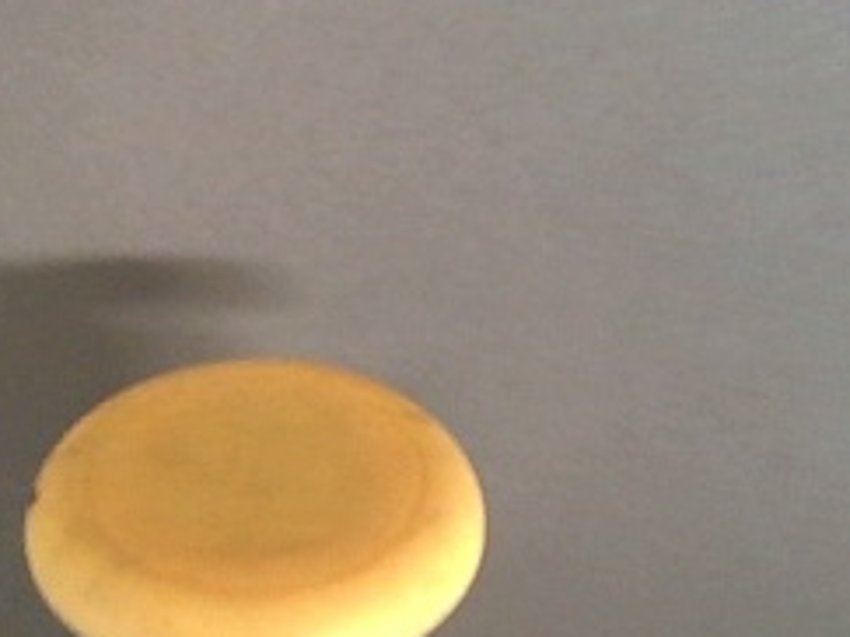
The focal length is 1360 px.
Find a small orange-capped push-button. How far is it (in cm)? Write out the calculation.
Location: (253, 519)
Opposite edges: (29, 525), (484, 525)
Size in pixels = 484 - 29 = 455 px
True size: about 3.8 cm
Depth = focal length * true size / size in pixels = 1360 * 3.8 / 455 = 11.4 cm
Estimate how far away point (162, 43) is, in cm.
13.3
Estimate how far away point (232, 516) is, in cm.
11.3
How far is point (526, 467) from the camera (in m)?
0.17
